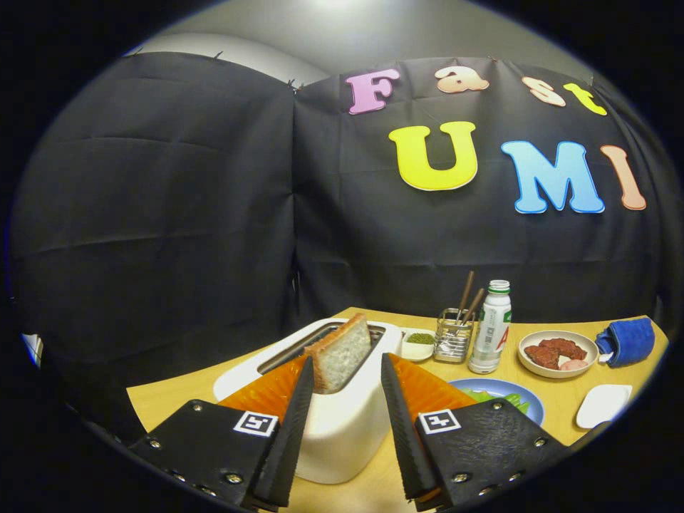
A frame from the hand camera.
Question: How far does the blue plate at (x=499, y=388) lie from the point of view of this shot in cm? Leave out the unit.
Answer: 22.9

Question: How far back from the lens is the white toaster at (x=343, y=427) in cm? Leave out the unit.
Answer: 10.3

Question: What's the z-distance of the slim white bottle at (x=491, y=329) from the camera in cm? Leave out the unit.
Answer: 30.9

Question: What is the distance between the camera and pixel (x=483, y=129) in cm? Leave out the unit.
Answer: 55.3

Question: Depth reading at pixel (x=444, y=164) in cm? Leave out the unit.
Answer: 64.0

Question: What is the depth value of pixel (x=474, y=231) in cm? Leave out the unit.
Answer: 61.3

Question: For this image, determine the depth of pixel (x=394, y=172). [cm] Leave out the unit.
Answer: 72.1

